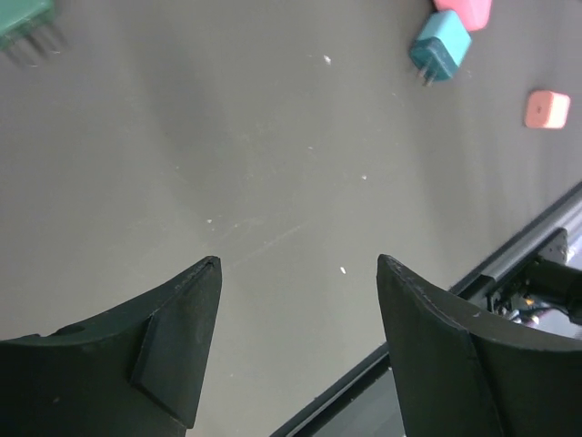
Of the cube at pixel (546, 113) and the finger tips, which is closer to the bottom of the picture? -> the finger tips
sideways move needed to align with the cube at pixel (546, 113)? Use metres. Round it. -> right 0.30
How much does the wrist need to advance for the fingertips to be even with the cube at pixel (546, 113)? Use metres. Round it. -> 0.29
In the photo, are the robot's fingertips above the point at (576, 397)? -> yes
